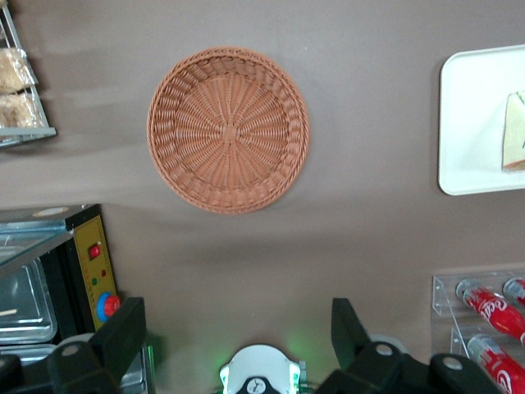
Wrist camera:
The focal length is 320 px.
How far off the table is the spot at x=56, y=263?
It's 13.3 centimetres up.

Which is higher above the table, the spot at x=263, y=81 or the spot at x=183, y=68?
The spot at x=183, y=68 is higher.

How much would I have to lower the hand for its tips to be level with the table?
The drop is 48.7 centimetres.

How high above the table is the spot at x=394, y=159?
Its height is 0.0 centimetres.

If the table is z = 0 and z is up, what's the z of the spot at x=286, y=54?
Its height is 0.0 centimetres.

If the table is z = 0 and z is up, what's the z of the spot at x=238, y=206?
It's 4.2 centimetres up.

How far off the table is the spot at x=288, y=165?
It's 3.4 centimetres up.

